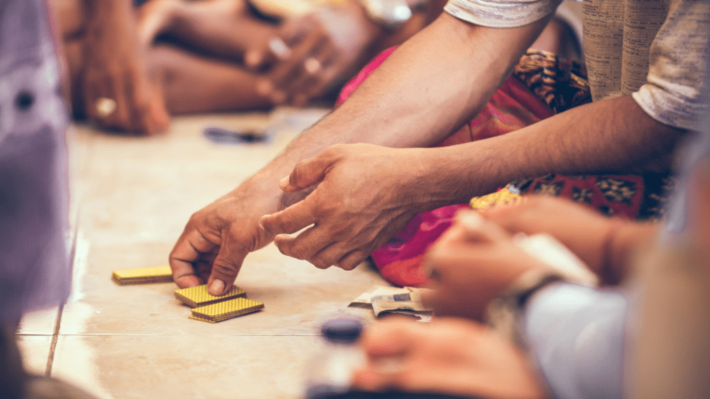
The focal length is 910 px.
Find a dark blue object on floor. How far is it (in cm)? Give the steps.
Position in the image: (238, 136)
Edge pixels: (204, 136), (271, 136)
Apparent size = 271 - 204 = 67 px
True size ≈ 15.2 cm
Depth = focal length · true size / apparent size = 910 · 15.2 / 67 = 206.4 cm
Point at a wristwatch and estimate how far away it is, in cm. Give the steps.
Position in the image: (516, 303)
Edge pixels: (495, 330), (545, 269)
Apparent size = √((545 - 495)² + (330 - 269)²) = 79 px
True size ≈ 6.0 cm
Depth = focal length · true size / apparent size = 910 · 6.0 / 79 = 69.1 cm
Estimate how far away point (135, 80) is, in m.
2.029
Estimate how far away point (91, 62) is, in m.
2.054
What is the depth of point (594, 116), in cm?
94.3
